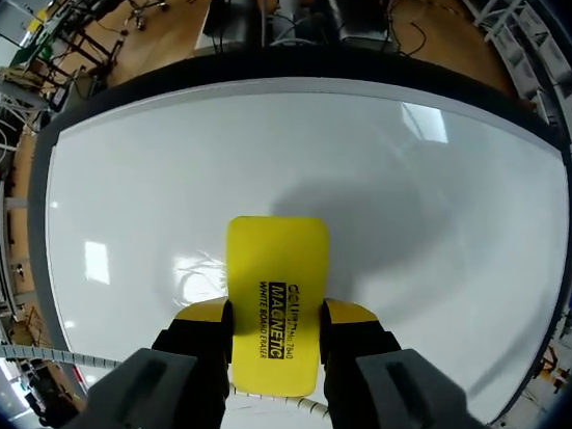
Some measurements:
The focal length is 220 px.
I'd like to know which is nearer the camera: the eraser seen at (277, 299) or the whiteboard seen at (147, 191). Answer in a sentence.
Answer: Between the eraser seen at (277, 299) and the whiteboard seen at (147, 191), the lens is nearest to the eraser.
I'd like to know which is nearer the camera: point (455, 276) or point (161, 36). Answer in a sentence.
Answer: Between point (455, 276) and point (161, 36), the lens is nearest to point (455, 276).
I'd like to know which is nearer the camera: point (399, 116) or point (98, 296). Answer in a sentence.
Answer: Between point (399, 116) and point (98, 296), the lens is nearest to point (399, 116).
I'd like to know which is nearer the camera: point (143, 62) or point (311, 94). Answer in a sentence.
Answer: Between point (143, 62) and point (311, 94), the lens is nearest to point (311, 94).
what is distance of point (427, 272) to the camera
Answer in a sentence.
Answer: The camera is separated from point (427, 272) by 146mm.
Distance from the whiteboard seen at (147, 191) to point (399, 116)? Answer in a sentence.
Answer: The real-world distance between point (399, 116) and the whiteboard seen at (147, 191) is approximately 225mm.
